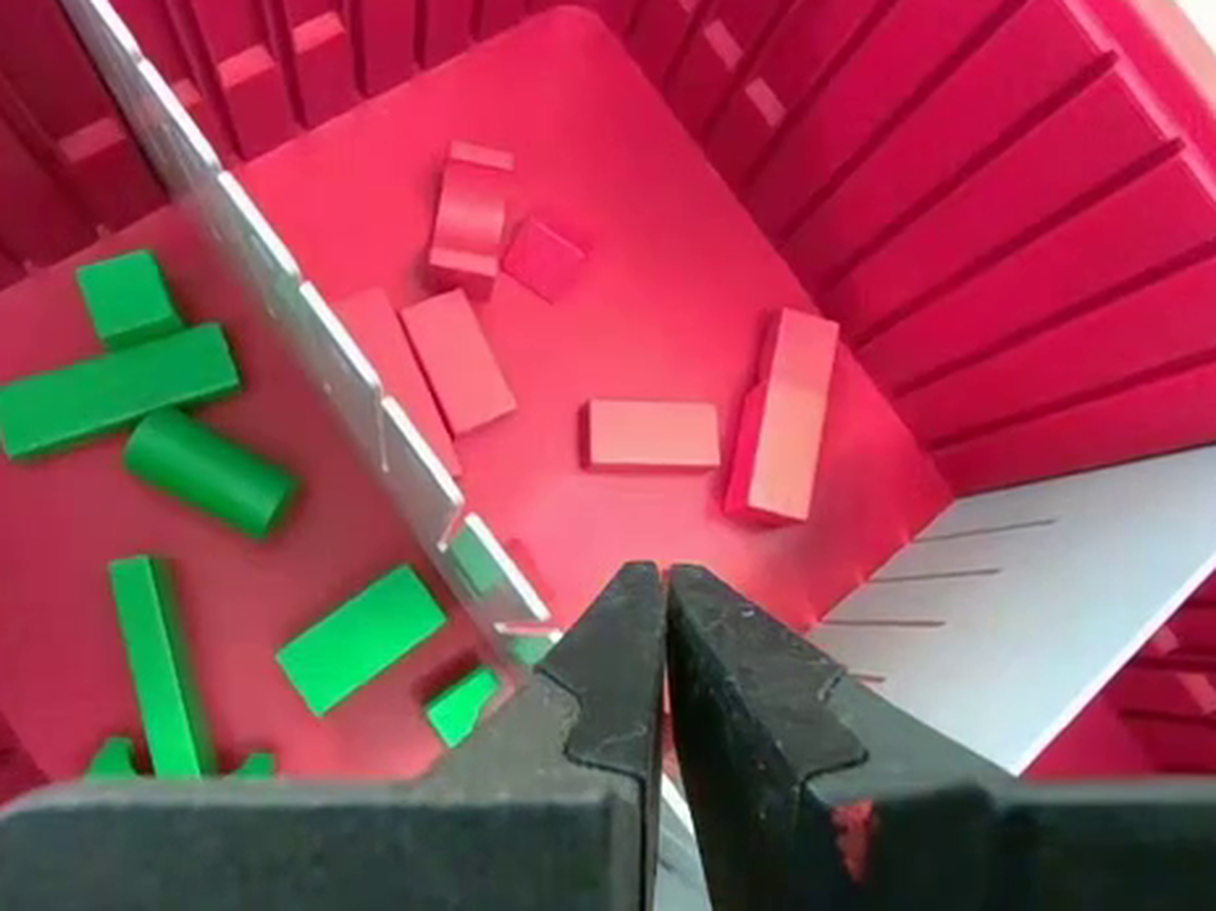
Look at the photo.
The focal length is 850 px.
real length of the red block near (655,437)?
6.0 centimetres
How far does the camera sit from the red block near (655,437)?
38.7 centimetres
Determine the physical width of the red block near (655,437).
3.0 centimetres
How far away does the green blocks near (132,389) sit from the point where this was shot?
34.5 centimetres
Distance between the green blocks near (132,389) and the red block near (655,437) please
22.1 centimetres
